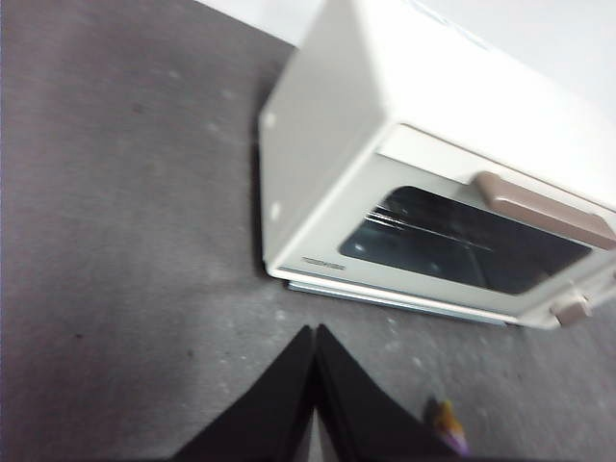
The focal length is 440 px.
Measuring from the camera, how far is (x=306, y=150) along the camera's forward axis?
339 mm

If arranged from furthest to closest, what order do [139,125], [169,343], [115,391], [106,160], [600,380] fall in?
[600,380] → [139,125] → [106,160] → [169,343] → [115,391]

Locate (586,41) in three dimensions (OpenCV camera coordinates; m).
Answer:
(0.430, -0.302, 0.695)

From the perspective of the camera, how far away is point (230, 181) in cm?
44.9

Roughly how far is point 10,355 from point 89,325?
4.7 cm

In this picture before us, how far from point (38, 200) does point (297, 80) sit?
0.767 ft

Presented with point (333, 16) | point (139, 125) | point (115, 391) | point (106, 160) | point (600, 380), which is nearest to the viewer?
point (115, 391)

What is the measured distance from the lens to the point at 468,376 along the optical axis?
17.55 inches

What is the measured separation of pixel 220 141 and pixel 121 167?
0.120 m

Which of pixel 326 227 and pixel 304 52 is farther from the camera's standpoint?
pixel 304 52

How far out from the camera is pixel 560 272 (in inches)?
16.39

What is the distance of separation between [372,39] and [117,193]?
241 millimetres

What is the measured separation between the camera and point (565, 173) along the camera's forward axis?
12.05 inches

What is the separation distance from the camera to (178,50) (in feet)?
1.791

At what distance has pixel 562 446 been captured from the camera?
1.484 ft

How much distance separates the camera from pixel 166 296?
1.101 ft

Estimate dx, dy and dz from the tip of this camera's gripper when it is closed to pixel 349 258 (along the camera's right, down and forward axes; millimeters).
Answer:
(27, -7, 237)

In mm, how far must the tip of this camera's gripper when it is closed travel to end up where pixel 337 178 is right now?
173

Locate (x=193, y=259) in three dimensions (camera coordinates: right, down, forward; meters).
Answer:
(-0.103, 0.024, 0.369)

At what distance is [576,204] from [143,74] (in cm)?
44.1

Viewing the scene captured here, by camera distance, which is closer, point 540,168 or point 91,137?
point 540,168

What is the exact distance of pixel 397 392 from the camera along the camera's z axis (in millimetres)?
390

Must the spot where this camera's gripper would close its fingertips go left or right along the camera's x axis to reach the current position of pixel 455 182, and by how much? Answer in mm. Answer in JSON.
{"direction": "right", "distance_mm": 93}

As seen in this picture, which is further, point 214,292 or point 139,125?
point 139,125

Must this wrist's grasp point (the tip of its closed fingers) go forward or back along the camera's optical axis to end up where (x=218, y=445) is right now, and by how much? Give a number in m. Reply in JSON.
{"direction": "back", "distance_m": 0.053}

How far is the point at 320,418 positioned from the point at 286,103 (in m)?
0.354

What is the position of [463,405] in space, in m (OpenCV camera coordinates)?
(0.141, 0.166, 0.420)
